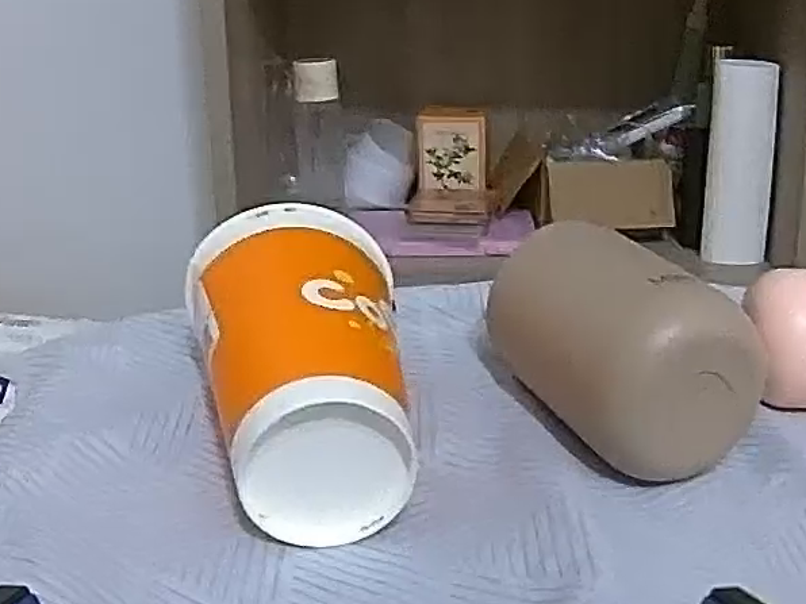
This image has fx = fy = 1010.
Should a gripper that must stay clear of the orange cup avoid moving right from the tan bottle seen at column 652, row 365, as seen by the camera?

no

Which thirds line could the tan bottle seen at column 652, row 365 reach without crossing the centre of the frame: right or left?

right

